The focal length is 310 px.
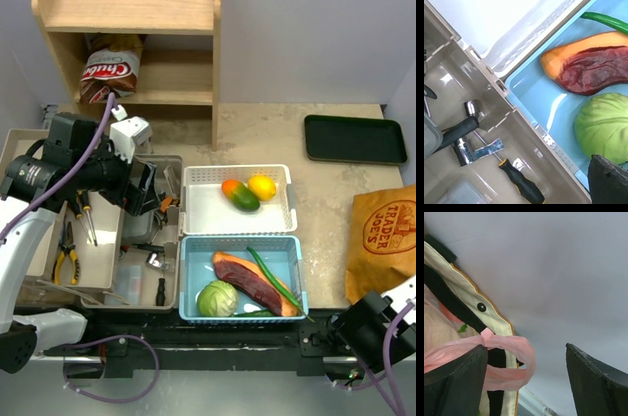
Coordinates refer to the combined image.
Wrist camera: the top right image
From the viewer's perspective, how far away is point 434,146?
1.086 feet

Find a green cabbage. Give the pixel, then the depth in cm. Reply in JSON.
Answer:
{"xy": [613, 127], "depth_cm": 40.1}

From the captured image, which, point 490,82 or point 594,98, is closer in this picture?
point 490,82

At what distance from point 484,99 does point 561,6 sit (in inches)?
6.98

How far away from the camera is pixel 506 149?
17.14 inches

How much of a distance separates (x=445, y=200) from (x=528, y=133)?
0.137 meters

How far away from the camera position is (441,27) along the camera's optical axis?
333 millimetres

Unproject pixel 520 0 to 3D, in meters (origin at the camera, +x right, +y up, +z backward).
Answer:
(-0.009, 0.148, -0.454)

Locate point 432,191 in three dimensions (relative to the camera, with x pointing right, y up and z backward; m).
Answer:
(-0.128, -0.121, -0.412)

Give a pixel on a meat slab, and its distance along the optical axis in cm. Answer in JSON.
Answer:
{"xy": [626, 68], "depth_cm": 46.2}

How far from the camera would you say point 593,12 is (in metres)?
0.486

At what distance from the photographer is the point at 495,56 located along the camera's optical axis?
0.443 metres

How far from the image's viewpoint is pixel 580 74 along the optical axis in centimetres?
45.2

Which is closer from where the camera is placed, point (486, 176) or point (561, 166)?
point (561, 166)

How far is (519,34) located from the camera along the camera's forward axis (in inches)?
17.84

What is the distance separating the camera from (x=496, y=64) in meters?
0.440

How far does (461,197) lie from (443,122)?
0.336ft

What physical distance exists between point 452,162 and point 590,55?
24.8 centimetres
